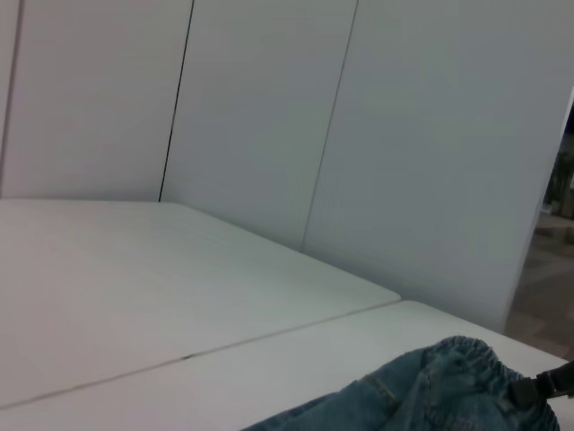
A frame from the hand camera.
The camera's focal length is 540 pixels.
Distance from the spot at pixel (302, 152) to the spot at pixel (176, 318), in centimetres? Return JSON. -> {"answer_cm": 52.9}
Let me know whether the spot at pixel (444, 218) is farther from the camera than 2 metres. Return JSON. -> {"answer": false}
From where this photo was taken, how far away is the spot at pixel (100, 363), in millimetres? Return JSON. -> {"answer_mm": 466}
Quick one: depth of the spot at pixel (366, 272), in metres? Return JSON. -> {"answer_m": 0.967}
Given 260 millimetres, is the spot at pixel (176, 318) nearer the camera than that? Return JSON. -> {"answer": false}
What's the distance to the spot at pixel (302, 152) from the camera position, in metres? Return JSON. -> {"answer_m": 1.039}
